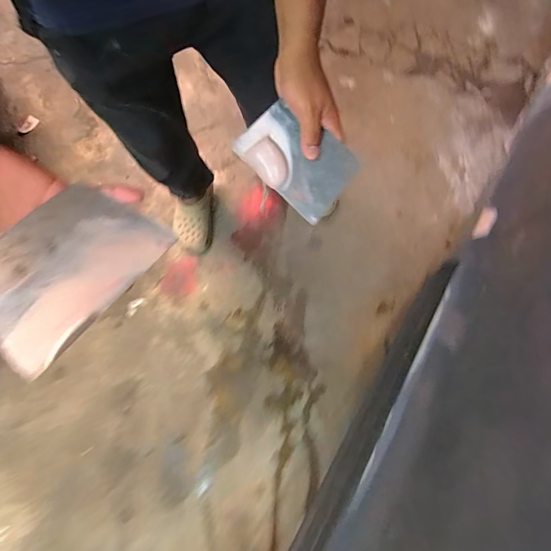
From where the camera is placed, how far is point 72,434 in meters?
1.124

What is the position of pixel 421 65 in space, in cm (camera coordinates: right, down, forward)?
(61.8, -88.9, 140.7)

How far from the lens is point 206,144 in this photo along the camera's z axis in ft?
4.229

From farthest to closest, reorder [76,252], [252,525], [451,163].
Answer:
1. [451,163]
2. [252,525]
3. [76,252]

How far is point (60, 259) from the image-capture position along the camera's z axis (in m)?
0.296

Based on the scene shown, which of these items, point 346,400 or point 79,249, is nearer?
point 79,249

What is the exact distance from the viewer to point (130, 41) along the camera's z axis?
0.519 metres

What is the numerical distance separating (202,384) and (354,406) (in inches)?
18.09

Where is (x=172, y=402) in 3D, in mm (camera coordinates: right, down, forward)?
(-299, 363, 1152)

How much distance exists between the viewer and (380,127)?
134.3 cm

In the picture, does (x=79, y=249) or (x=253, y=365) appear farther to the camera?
(x=253, y=365)

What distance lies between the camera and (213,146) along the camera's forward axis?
1.293 meters

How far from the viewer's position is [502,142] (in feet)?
4.179

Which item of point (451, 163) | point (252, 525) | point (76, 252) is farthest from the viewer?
point (451, 163)

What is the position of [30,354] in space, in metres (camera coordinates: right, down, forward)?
(-0.167, 0.052, 0.270)

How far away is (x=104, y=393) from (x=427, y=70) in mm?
1665

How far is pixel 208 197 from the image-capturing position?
4.156ft

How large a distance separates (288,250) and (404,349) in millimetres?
552

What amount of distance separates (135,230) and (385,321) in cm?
99.5

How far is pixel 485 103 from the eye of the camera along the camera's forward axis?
1.343 metres

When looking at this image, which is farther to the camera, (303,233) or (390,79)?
(390,79)

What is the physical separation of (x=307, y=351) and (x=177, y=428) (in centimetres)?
43.1

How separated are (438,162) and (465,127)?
0.676 feet
